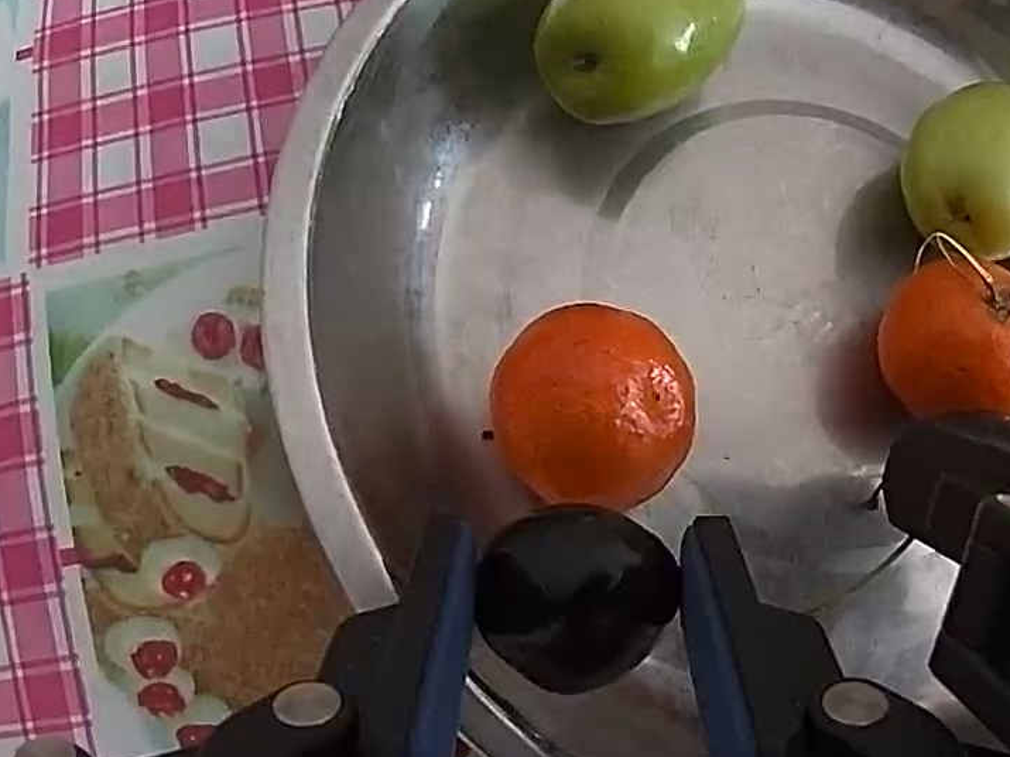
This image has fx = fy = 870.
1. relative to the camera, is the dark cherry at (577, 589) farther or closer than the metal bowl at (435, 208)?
closer
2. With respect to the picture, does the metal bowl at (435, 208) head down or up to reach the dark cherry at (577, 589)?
down
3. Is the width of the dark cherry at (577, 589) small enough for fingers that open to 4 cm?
yes
